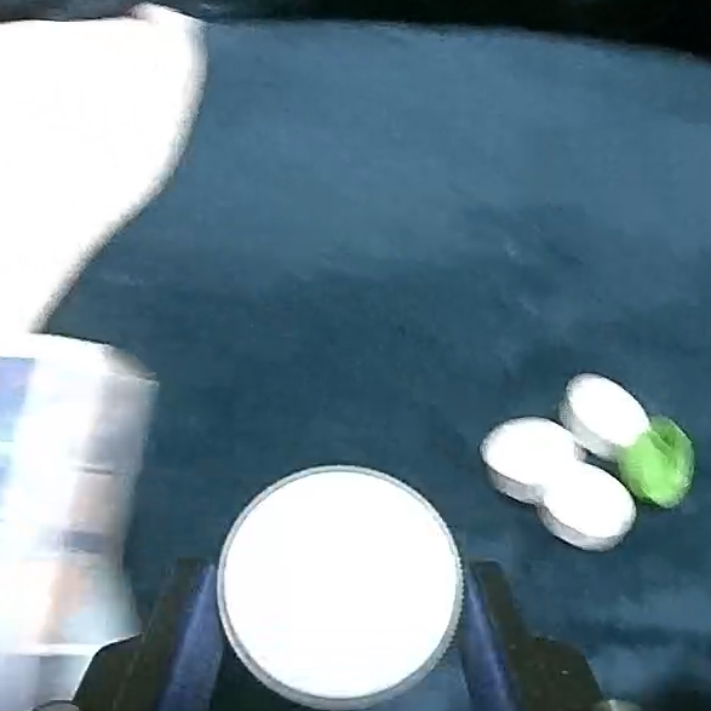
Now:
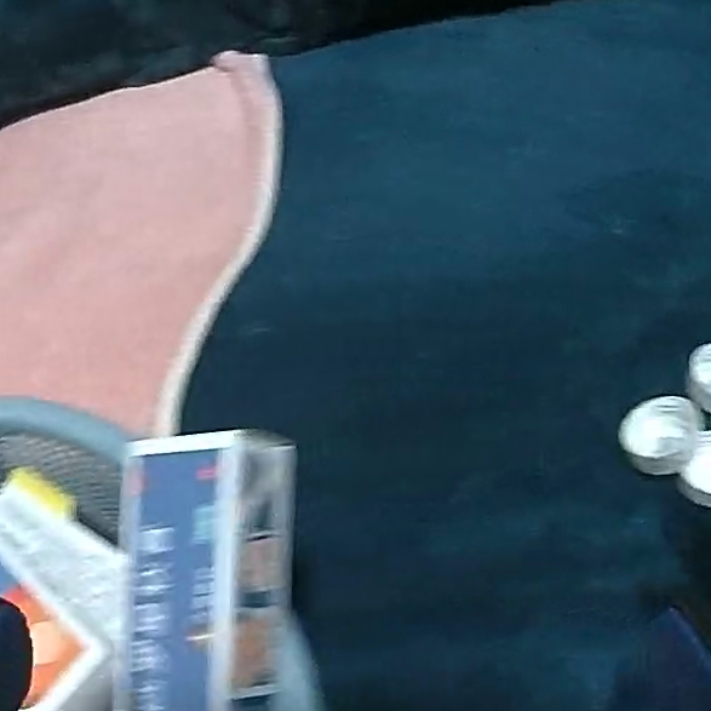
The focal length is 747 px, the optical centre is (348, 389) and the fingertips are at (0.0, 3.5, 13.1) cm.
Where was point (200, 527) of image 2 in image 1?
[15, 437]
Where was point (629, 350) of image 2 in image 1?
[506, 370]
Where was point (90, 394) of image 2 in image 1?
out of view
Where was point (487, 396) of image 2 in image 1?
[351, 389]
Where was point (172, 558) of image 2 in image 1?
out of view
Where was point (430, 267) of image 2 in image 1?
[318, 251]
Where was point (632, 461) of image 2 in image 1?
[494, 481]
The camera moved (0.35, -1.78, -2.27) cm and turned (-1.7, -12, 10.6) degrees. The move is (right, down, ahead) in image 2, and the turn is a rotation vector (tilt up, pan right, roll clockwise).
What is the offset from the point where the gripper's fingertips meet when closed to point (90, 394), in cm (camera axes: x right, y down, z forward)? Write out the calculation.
In image 1: out of view, so can't triangulate
Estimated depth ~ 34.7 cm
Right of the camera ~ -12.5 cm
Down from the camera ~ 0.2 cm
Offset = (right, down, depth) - fingertips = (-12.5, 0.2, 34.7) - (0.0, 3.5, 13.1) = (-12.5, -3.3, 21.6) cm
Between the fingers? no
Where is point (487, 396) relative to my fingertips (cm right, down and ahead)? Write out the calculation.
In image 1: (351, 389)
Lens distortion: small
Without the rotation = (351, 389) rotated by (1.7, 12, -10.6) degrees = (507, 351)
Shift in y = 351 - 396 = -45 px
Pixels from centre = 351 - 389 = -38 px
Depth = (focal length * move down - pixels from centre * move ahead) / shift = (747 * (-1.78) - (-38) * (-2.27)) / (-45) = (-1329.66 - 86.26) / (-45) = -1415.92 / (-45) = 31.5 cm
Right of the camera = (x - centre x) * depth / focal length = (487 - 348) * 31.5 / 747 = 5.9 cm
Down from the camera = (y - centre y) * depth / focal length = (396 - 389) * 31.5 / 747 = 0.3 cm
Offset = (right, down, depth) - fingertips = (5.9, 0.3, 31.5) - (0.0, 3.5, 13.1) = (5.9, -3.2, 18.4) cm
Between the fingers? no
